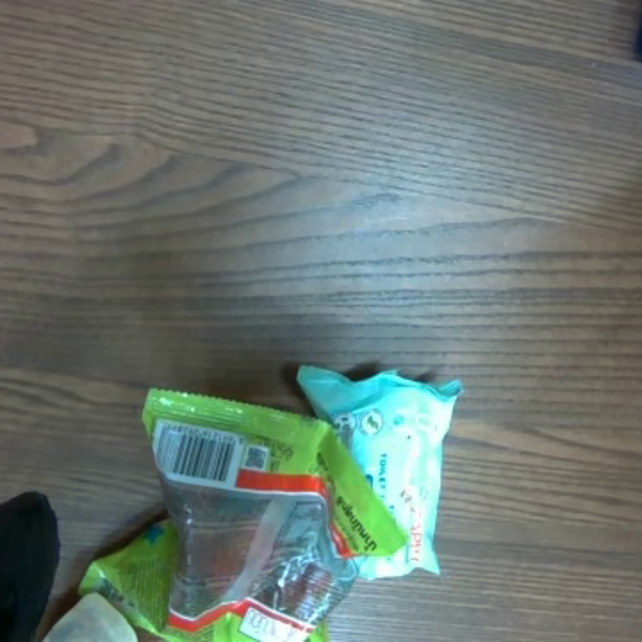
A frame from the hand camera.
How long is it, the barcode located at (198, 452)? 3 centimeters
For the barcode located at (198, 452), is its width over 3.7 centimeters? Write 1 for yes and 0 for no. 0
the depth at the barcode located at (198, 452)? 24 centimeters
